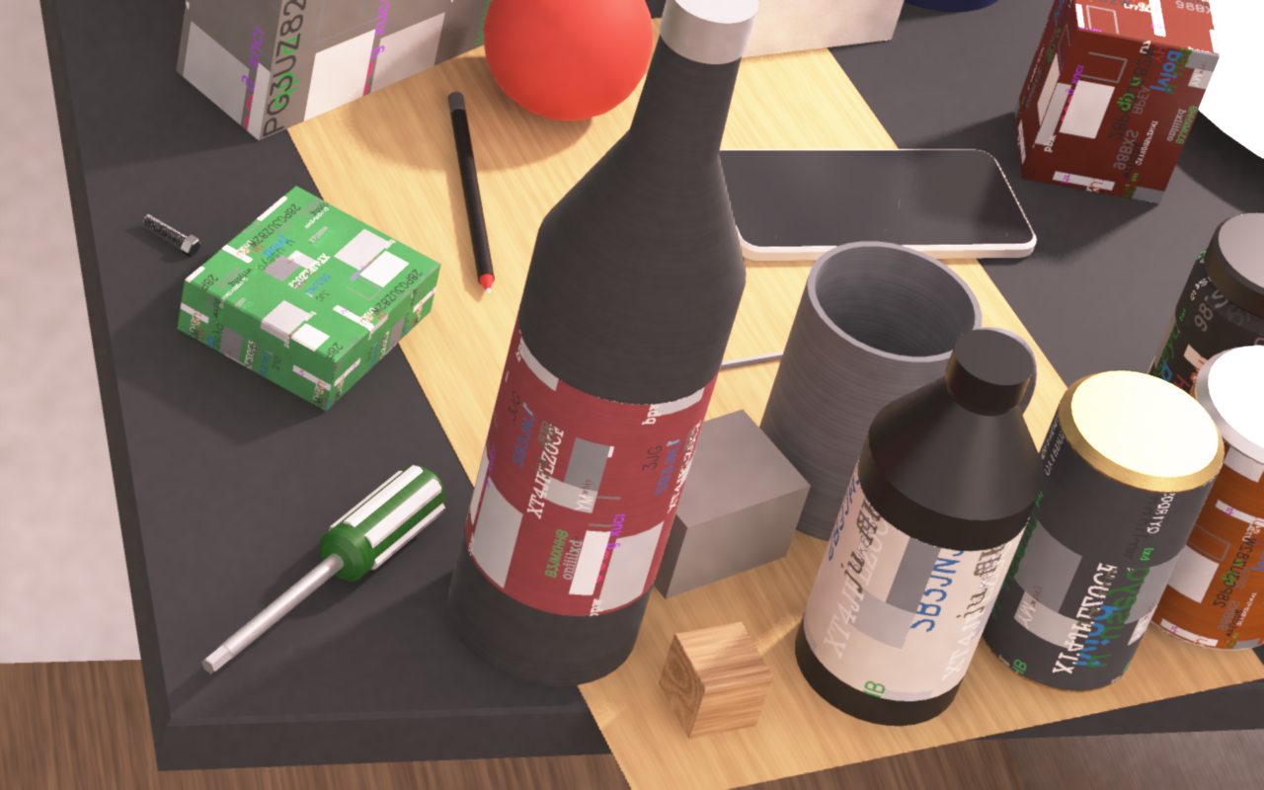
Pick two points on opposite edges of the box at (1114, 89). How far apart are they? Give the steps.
True size ≈ 8.7 cm
Opposite edges: (1028, 73), (1200, 105)
Apparent size = √((1200 - 1028)² + (105 - 73)²) = 175 px
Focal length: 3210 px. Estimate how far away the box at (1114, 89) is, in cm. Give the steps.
Depth = focal length · true size / apparent size = 3210 · 8.7 / 175 = 159.6 cm
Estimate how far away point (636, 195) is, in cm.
109.5
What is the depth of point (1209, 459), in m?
1.220
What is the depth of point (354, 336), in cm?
131.1
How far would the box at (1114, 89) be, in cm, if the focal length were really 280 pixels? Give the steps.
Depth = focal length · true size / apparent size = 280 · 8.7 / 175 = 13.9 cm
